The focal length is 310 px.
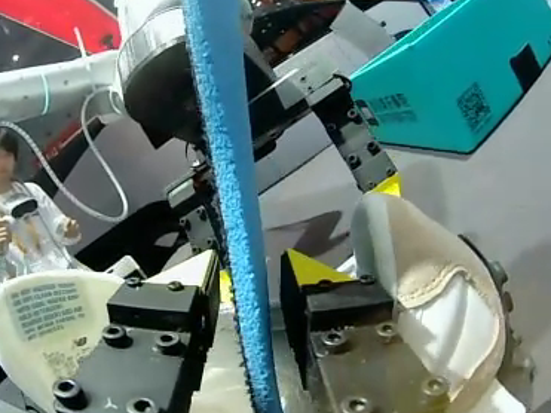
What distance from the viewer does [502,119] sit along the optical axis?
0.990 ft

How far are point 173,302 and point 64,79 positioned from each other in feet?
2.01

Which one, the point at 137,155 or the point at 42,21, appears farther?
the point at 42,21

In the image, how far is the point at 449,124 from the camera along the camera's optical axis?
0.31 m

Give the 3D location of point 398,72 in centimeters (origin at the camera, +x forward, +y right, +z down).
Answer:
(33.4, 15.2, -15.4)

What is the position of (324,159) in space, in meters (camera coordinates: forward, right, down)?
(0.801, 0.127, -0.118)

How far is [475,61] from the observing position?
28.0 cm

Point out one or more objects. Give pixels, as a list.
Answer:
- shoe (429, 302)

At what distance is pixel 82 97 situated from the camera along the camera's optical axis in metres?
0.54

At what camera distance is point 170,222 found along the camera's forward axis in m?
2.64

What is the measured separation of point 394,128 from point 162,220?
246.3 centimetres

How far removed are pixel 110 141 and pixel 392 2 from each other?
2902mm

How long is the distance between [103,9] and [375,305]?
6.79 meters

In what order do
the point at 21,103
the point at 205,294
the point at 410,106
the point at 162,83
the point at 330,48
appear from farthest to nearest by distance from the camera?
the point at 330,48
the point at 21,103
the point at 410,106
the point at 162,83
the point at 205,294

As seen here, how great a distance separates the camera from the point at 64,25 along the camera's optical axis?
410.0 cm

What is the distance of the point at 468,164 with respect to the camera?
298mm

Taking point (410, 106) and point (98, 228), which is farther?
point (98, 228)

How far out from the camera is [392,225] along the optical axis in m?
0.10
